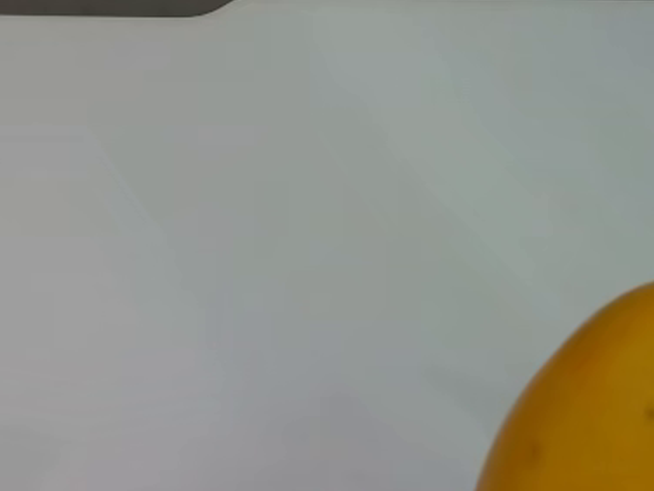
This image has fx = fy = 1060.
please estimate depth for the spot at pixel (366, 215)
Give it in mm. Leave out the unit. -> 440
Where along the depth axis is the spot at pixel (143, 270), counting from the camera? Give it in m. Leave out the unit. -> 0.375
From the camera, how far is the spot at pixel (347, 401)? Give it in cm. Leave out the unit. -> 35.9
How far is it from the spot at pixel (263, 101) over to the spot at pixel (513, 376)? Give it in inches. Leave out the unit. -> 6.8
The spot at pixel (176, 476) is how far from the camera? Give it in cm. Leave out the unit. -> 31.5
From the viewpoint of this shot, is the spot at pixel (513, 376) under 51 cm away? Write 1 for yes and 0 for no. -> 1
